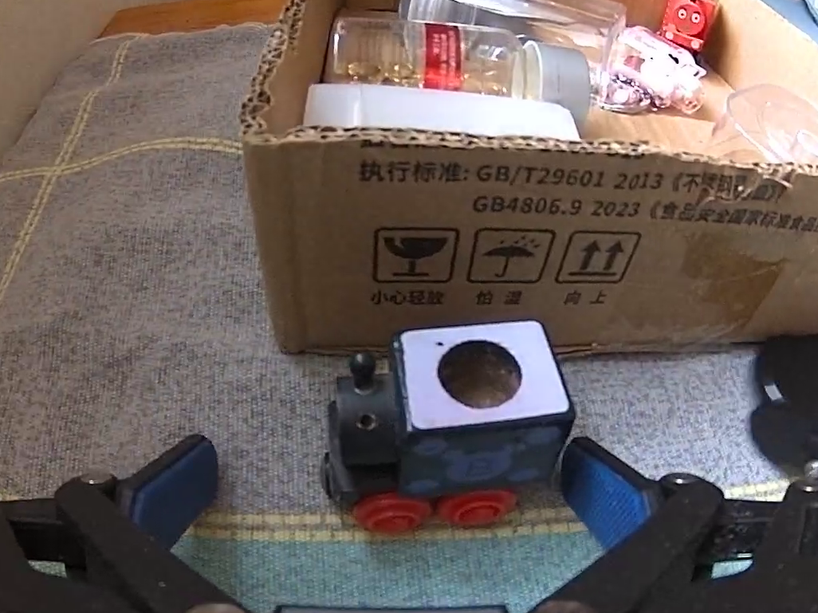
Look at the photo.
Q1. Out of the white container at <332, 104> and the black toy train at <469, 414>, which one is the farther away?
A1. The white container

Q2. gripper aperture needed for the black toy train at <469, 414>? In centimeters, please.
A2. 4.9 cm

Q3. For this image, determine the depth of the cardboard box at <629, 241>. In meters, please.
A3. 0.145 m

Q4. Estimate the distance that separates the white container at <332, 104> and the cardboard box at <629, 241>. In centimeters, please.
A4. 9.2 cm

